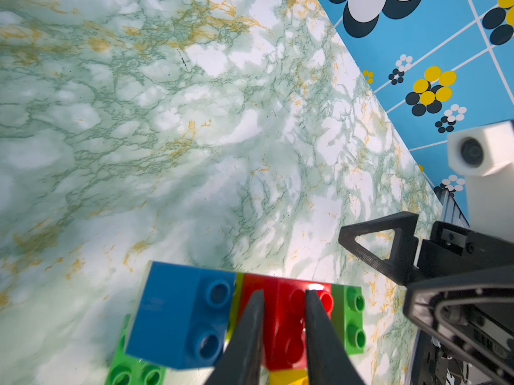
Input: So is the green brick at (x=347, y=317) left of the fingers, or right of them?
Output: Right.
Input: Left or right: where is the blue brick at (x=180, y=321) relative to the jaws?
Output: Left.
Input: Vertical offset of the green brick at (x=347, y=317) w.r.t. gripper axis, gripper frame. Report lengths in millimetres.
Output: Down: 28mm.
